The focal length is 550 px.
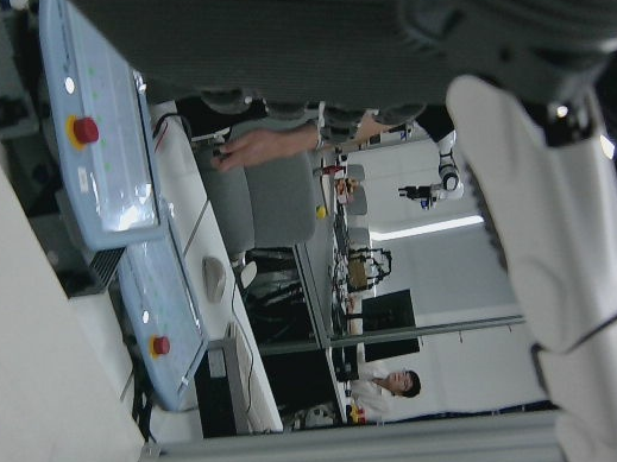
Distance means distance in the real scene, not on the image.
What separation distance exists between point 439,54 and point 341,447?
61.3cm

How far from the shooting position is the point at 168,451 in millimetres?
726

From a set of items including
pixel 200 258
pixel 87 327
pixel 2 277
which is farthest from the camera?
pixel 200 258

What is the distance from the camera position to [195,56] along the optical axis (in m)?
0.095

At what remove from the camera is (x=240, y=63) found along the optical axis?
0.096 metres

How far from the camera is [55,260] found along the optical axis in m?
0.632

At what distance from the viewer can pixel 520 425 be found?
1.895 ft

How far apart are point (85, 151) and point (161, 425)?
0.458 m

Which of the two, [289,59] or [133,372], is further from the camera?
[133,372]

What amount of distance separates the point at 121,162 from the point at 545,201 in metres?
0.546

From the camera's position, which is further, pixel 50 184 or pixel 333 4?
pixel 50 184

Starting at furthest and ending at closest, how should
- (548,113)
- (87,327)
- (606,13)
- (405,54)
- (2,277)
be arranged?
(87,327), (2,277), (548,113), (405,54), (606,13)

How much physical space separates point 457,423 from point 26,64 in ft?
1.996

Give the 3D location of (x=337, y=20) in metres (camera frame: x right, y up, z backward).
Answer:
(0.004, 0.032, -0.084)

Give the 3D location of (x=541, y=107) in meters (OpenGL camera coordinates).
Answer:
(0.087, 0.046, -0.209)

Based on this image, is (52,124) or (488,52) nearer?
(488,52)

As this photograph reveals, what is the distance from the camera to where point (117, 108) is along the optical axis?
0.693m

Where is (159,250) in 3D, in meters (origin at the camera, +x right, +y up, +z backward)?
(-0.238, -0.030, -0.871)

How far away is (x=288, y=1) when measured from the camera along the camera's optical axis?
0.267 feet

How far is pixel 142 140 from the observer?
755mm

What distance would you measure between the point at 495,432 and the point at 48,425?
46.3 cm

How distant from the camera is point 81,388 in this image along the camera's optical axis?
62.0 cm
